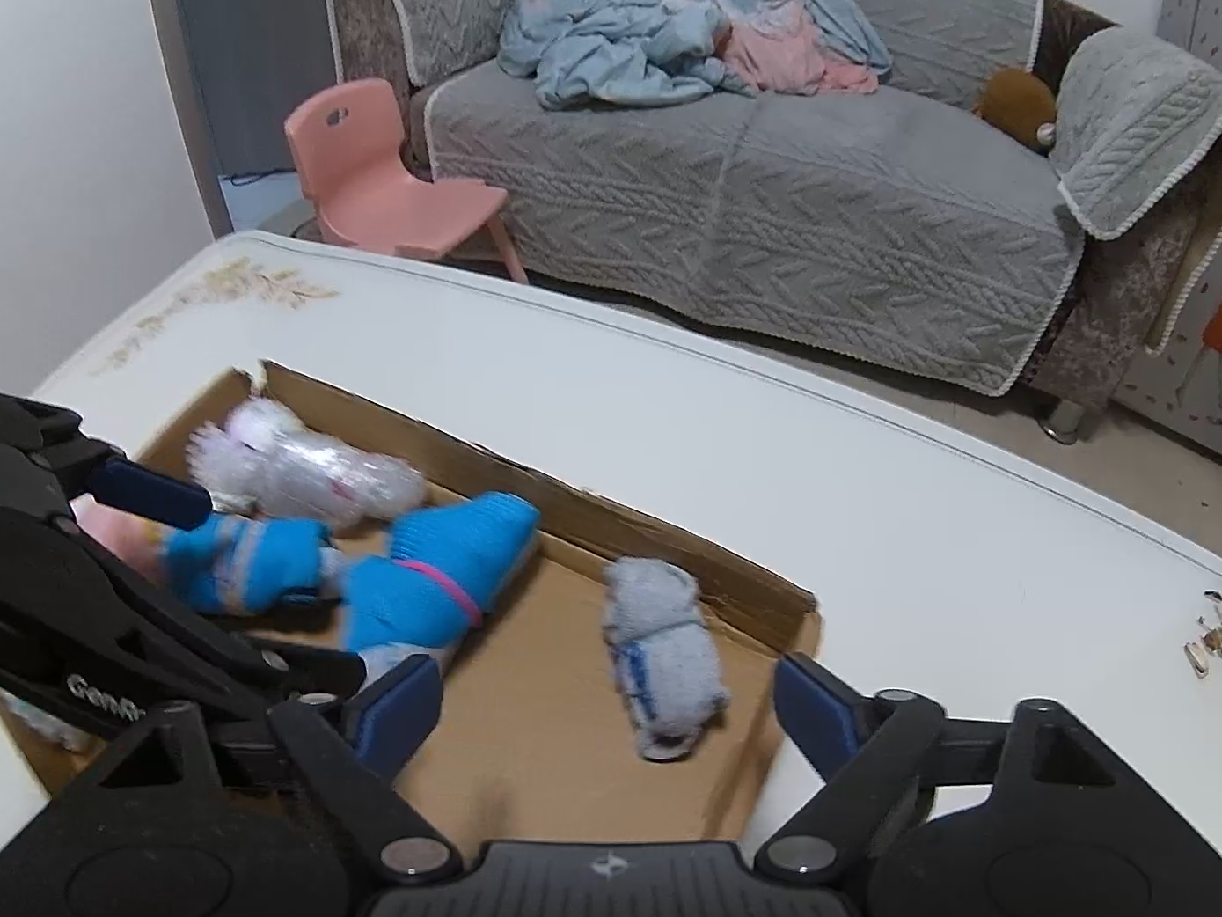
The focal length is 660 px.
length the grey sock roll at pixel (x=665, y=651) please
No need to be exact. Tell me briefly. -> Roughly 0.07 metres at its longest.
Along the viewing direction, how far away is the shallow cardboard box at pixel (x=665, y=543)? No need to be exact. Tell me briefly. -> About 0.25 metres from the camera.
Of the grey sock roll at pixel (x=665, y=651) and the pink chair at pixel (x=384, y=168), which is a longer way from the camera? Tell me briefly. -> The pink chair is further away.
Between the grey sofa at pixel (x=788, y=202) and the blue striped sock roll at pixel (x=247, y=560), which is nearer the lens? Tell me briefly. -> The blue striped sock roll sits closer.
